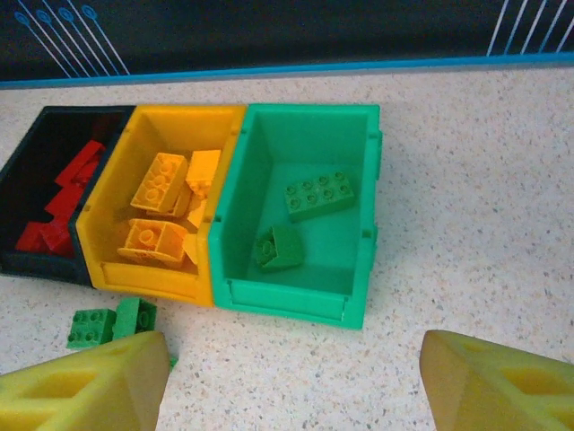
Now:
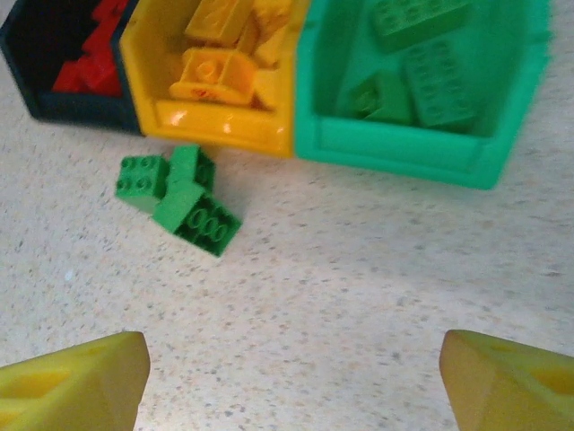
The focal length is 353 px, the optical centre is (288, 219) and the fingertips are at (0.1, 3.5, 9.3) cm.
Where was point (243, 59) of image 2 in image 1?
[175, 227]
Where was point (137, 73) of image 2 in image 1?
[89, 244]
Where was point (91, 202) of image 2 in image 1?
[45, 345]
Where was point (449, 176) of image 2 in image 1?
[329, 322]
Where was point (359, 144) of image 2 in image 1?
[262, 299]
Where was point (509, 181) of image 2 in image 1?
[381, 316]
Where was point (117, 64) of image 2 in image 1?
[72, 238]
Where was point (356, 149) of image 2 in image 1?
[260, 303]
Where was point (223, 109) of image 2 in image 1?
[159, 270]
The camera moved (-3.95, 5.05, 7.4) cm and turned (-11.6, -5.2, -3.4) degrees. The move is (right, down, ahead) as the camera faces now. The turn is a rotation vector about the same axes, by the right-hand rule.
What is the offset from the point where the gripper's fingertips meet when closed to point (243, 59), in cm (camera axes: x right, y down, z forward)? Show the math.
In image 1: (175, 227)
Lens distortion: small
With the camera's turn undone = (175, 227) rotated by (11.6, 5.2, 3.4) degrees = (210, 150)
Parallax in y = 150 - 59 = 91 px
Pixels from centre = 150 - 219 = -69 px
Depth = (focal length * move down - pixels from centre * move ahead) / parallax = (353 * 5.05 - (-69) * 7.4) / 91 = (1782.65 - (-510.6)) / 91 = 2293.25 / 91 = 25.2 cm
Right of the camera = (x - centre x) * depth / focal length = (243 - 288) * 25.2 / 353 = -3.2 cm
Down from the camera = (y - centre y) * depth / focal length = (59 - 219) * 25.2 / 353 = -11.4 cm
From the fingertips = (right, down, depth) - fingertips = (-3.2, -11.4, 25.2) - (0.1, 3.5, 9.3) = (-3.3, -14.9, 15.9) cm
If I closed now, would that point be between the fingertips? no
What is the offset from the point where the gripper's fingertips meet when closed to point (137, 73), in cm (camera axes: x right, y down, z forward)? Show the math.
In image 1: (89, 244)
Lens distortion: small
With the camera's turn undone = (89, 244) rotated by (11.6, 5.2, 3.4) degrees = (129, 162)
Parallax in y = 162 - 73 = 89 px
Pixels from centre = 162 - 219 = -57 px
Depth = (focal length * move down - pixels from centre * move ahead) / parallax = (353 * 5.05 - (-57) * 7.4) / 89 = (1782.65 - (-421.8)) / 89 = 2204.45 / 89 = 24.8 cm
Right of the camera ≈ -10.7 cm
Down from the camera ≈ -10.3 cm
From the fingertips = (right, down, depth) - fingertips = (-10.7, -10.3, 24.8) - (0.1, 3.5, 9.3) = (-10.8, -13.8, 15.5) cm
If I closed now, would that point be between the fingertips? no
